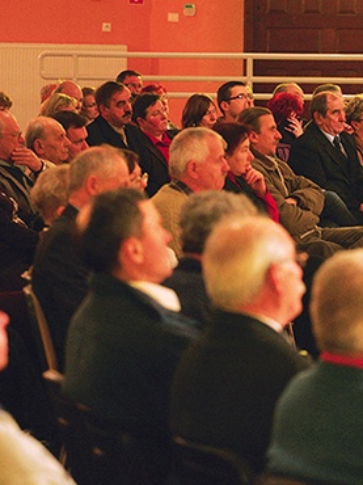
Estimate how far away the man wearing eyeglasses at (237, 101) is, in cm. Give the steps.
Edge pixels: (234, 80), (234, 121)
Actual size ≈ 26.3 cm
Apparent size = 121 - 80 = 41 px
Focal length ≈ 2050 px
Depth = focal length · actual size / apparent size = 2050 · 26.3 / 41 = 1315.0 cm
